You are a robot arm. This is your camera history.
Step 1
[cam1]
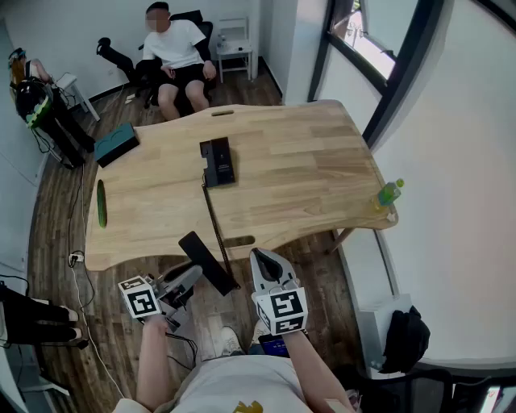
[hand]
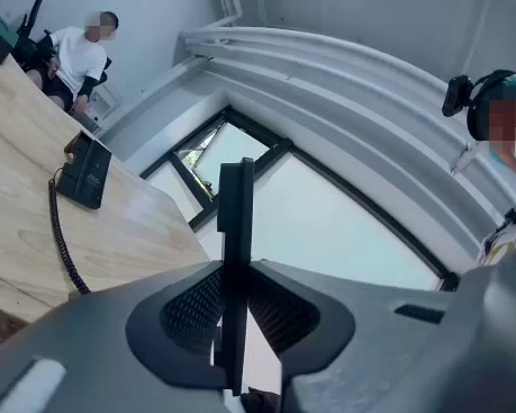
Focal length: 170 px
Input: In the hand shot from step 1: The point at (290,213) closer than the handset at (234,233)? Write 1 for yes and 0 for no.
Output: 0
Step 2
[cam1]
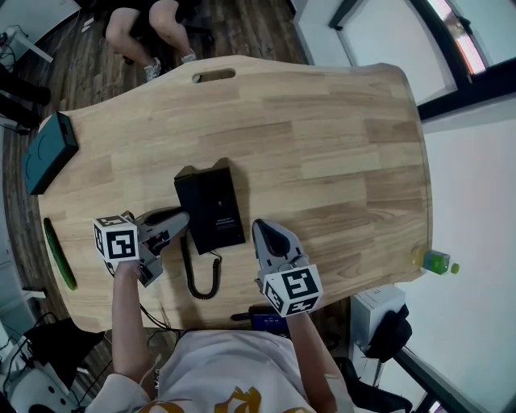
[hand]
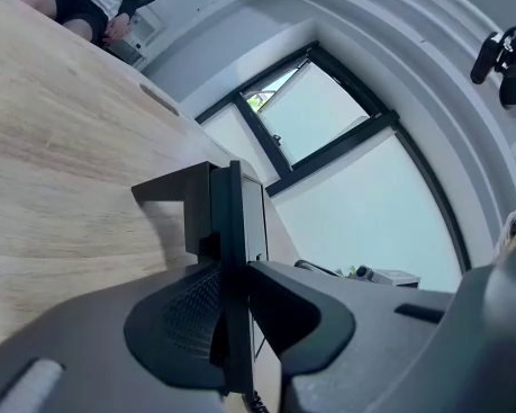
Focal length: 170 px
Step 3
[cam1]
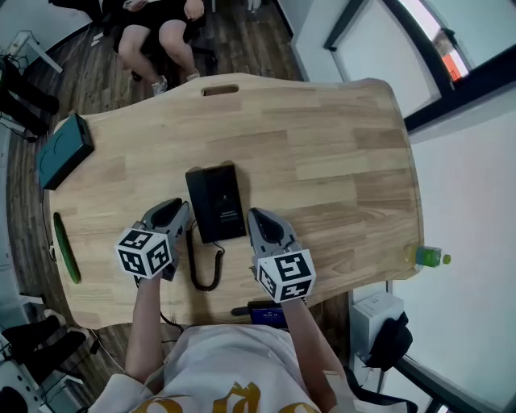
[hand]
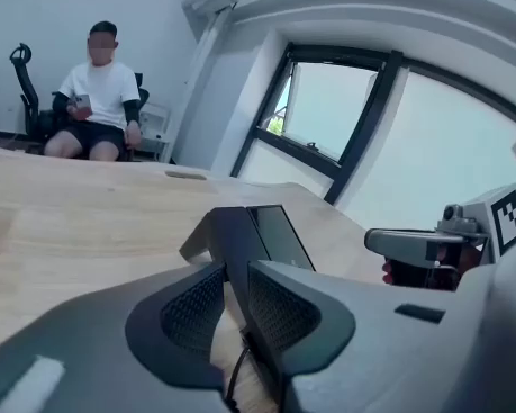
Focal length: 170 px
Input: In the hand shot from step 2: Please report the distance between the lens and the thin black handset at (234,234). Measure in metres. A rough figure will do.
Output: 0.1
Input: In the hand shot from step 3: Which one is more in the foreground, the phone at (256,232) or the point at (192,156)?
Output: phone at (256,232)
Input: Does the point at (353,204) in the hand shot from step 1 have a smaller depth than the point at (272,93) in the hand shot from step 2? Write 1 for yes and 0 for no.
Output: 1
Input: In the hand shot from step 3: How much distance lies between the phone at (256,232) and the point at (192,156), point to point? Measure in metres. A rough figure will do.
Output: 1.8
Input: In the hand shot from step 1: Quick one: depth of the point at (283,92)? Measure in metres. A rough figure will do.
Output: 1.3
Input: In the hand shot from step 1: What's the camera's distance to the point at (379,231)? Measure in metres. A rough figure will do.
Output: 1.1
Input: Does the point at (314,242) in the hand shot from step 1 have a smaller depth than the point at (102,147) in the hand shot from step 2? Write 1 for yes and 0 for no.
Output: 0
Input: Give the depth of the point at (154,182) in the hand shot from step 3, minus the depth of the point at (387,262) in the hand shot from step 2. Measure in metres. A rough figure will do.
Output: -0.7
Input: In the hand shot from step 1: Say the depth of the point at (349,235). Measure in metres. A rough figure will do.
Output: 1.2
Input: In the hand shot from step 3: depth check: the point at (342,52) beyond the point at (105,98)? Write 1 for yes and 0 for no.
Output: 1
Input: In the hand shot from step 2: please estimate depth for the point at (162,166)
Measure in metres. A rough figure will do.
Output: 0.2
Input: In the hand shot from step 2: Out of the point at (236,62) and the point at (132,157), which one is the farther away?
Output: point at (236,62)
